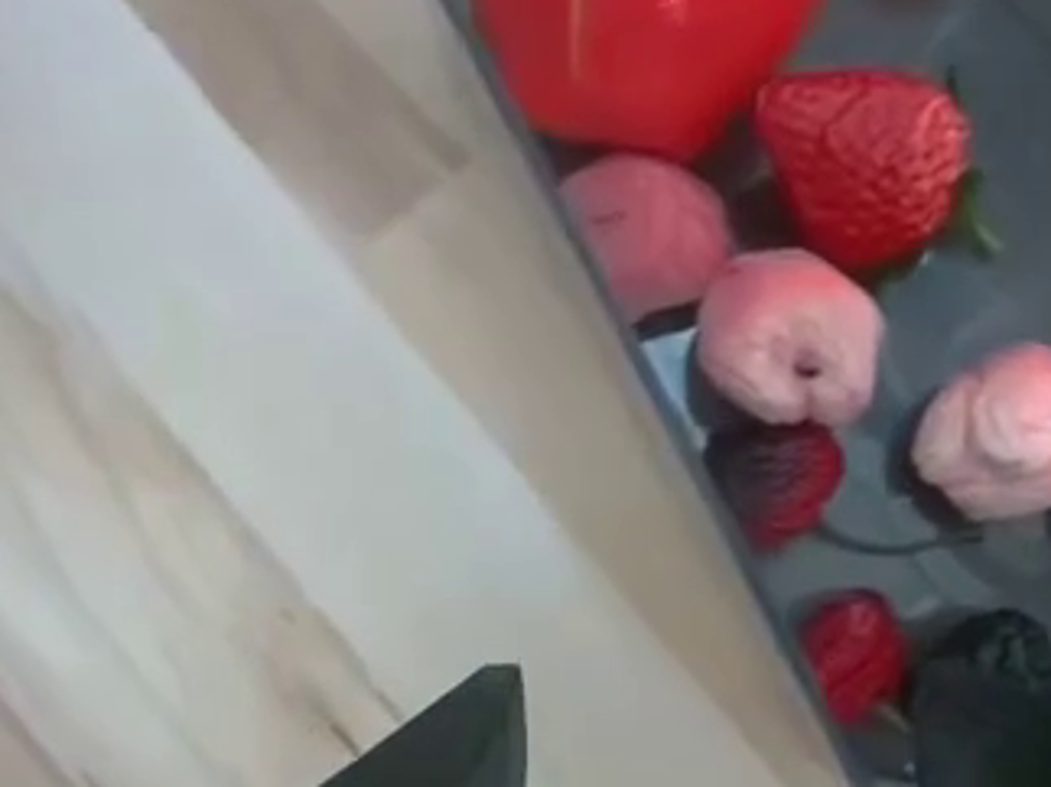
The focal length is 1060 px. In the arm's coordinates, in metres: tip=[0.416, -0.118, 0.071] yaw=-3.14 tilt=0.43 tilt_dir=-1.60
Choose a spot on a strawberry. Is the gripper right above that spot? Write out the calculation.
Strawberry: pixel (867, 128)
Spot straight below the gripper: (671, 651)
Error right in the picture ≈ 0.028 m
Error up in the picture ≈ 0.084 m
Picture right, in the arm's axes = (cos(yaw), sin(yaw)) = (cos(-3.14), sin(-3.14)) = (-1.000, -0.002)
Picture up, in the arm's axes = (-sin(yaw), cos(yaw)) = (0.002, -1.000)
Move = error right * picture right + error up * picture up = 0.028 * (-1.000, -0.002) + 0.084 * (0.002, -1.000) = (-0.028, -0.084) m
New position = tip + move = (0.416, -0.118) + (-0.028, -0.084) = (0.388, -0.202) m
Distance to move = sqrt((-0.028)^2 + (-0.084)^2) = 0.089 m
Lined up (within 0.02 m)? 0.089 >= 0.02, so no
